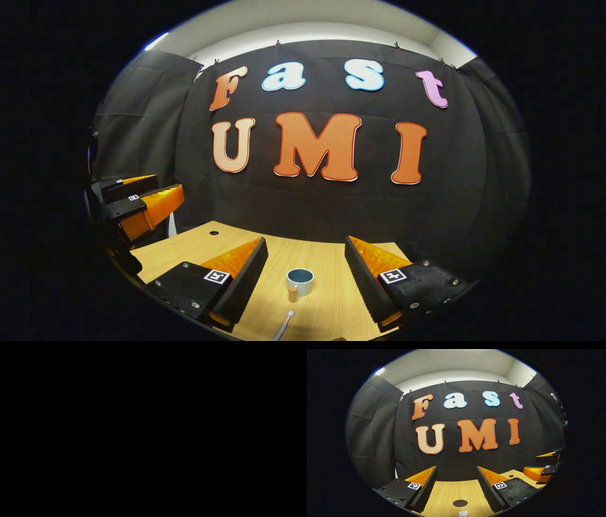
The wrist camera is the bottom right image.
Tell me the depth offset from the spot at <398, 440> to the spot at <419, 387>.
179 millimeters.
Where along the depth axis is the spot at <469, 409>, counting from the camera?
739 millimeters.
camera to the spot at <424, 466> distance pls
721 millimeters.
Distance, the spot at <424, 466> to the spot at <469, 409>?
874 millimeters.
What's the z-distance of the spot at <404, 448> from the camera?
764 millimeters.
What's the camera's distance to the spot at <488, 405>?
715 millimeters.
